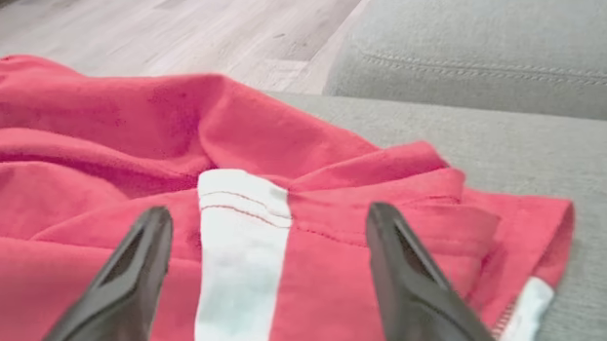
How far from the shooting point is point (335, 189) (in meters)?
0.18

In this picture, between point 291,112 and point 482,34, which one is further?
point 482,34

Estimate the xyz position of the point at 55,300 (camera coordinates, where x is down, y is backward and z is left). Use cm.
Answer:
(4.4, -15.3, 8.3)

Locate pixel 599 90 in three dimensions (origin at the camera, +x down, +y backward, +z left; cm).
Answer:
(-6.4, -39.9, -23.3)

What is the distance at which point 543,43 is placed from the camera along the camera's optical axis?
423 millimetres

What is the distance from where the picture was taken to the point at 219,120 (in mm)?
217

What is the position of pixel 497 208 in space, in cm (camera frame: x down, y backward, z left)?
(1.5, -20.1, -7.8)

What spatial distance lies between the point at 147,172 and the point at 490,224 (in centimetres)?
14.0

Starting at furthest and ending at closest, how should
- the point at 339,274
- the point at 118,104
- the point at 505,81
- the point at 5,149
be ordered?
the point at 505,81 → the point at 118,104 → the point at 5,149 → the point at 339,274

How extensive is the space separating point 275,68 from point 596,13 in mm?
847

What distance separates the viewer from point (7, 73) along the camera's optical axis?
0.24m

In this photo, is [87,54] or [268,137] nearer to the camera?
[268,137]

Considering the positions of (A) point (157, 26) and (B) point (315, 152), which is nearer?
(B) point (315, 152)

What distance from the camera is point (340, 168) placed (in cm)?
20.4

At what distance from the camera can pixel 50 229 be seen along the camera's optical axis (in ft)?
0.56

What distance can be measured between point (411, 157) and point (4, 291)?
15.8cm

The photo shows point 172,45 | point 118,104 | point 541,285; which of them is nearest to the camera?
point 541,285

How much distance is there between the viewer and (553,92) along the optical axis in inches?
16.10

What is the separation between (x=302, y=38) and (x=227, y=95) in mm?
1174

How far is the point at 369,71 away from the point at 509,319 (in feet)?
1.10

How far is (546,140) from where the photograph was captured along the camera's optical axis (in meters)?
0.27

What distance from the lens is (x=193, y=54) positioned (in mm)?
1331

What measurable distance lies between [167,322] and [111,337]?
73 mm
